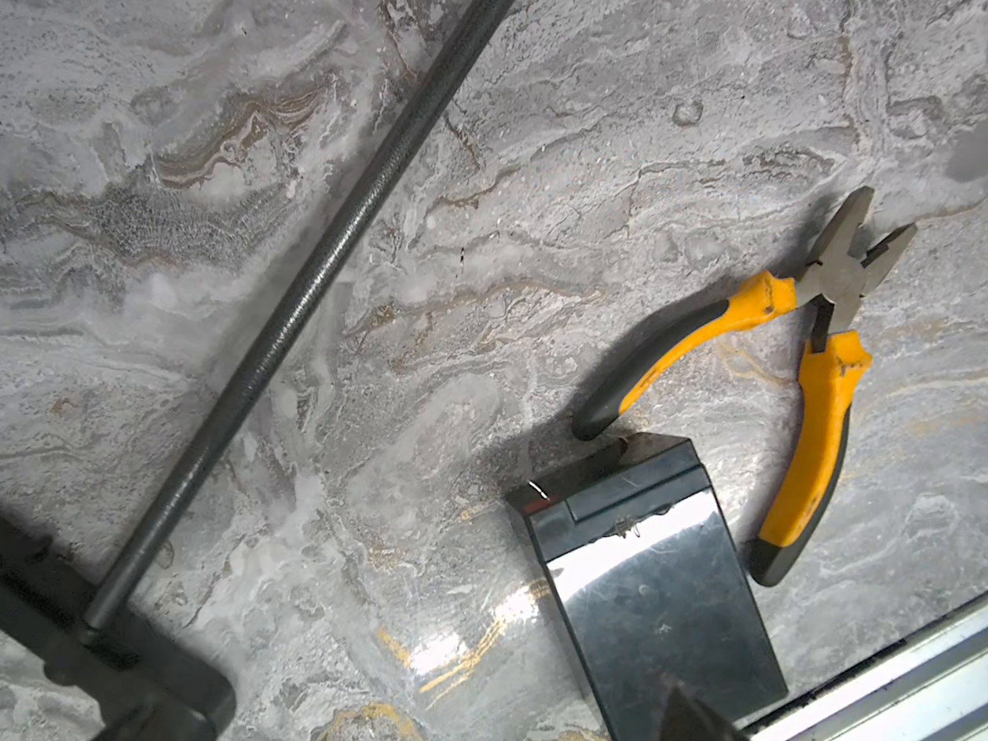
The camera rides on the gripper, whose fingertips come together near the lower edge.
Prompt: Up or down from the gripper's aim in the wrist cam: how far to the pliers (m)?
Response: 0.042 up

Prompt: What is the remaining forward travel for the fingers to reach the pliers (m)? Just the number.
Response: 0.165

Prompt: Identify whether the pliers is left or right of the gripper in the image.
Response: right

